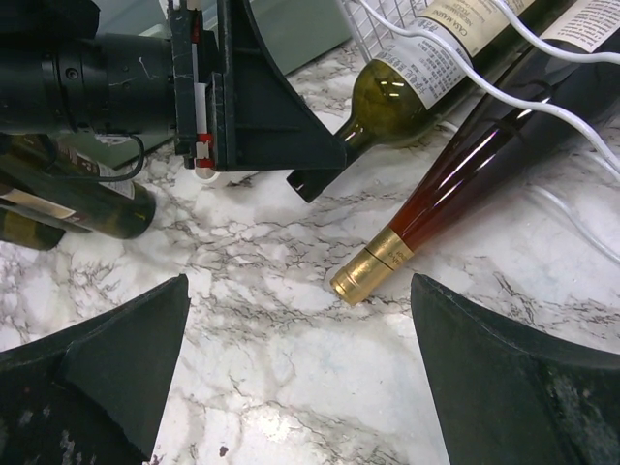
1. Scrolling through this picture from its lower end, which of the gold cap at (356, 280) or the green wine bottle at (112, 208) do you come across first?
the gold cap
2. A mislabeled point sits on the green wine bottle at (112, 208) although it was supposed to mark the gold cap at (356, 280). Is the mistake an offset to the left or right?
left
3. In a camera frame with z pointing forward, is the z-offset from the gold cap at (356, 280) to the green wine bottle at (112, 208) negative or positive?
positive
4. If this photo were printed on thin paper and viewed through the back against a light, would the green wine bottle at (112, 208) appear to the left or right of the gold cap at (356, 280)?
right
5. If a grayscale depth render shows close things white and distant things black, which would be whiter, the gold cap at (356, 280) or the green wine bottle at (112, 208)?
the gold cap
